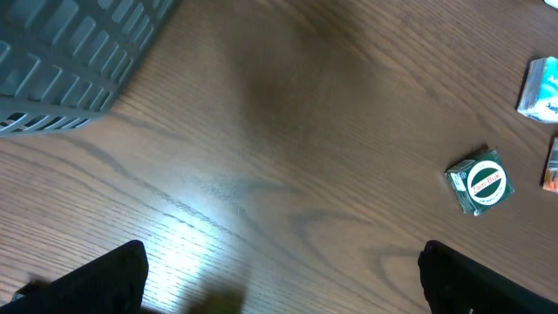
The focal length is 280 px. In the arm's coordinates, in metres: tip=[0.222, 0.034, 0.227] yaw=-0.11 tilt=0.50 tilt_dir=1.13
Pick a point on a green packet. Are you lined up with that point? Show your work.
Green packet: at (477, 177)
Going straight down, the gripper lands at: (244, 188)
Offset right in the image ≈ 0.286 m
Offset up in the image ≈ 0.015 m
Image right, in the arm's axes = (cos(yaw), sin(yaw)) = (cos(-0.11), sin(-0.11)) = (0.994, -0.110)
Image up, in the arm's axes = (-sin(yaw), cos(yaw)) = (0.110, 0.994)
Move = offset right × image right + offset up × image up = 0.286 × (0.994, -0.110) + 0.015 × (0.110, 0.994) = (0.286, -0.017) m
New position = tip + move = (0.222, 0.034) + (0.286, -0.017) = (0.508, 0.017) m
Length of the move = √(0.286² + (-0.017)²) = 0.287 m
Lined up (within 0.02 m)? 0.287 ≥ 0.02, so no
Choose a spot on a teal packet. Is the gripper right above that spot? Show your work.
Teal packet: at (537, 107)
Going straight down, the gripper lands at: (244, 188)
Offset right in the image ≈ 0.367 m
Offset up in the image ≈ 0.106 m
Image right, in the arm's axes = (cos(yaw), sin(yaw)) = (cos(-0.11), sin(-0.11)) = (0.994, -0.110)
Image up, in the arm's axes = (-sin(yaw), cos(yaw)) = (0.110, 0.994)
Move = offset right × image right + offset up × image up = 0.367 × (0.994, -0.110) + 0.106 × (0.110, 0.994) = (0.376, 0.065) m
New position = tip + move = (0.222, 0.034) + (0.376, 0.065) = (0.598, 0.099) m
Length of the move = √(0.376² + 0.065²) = 0.382 m
Lined up (within 0.02 m)? 0.382 ≥ 0.02, so no
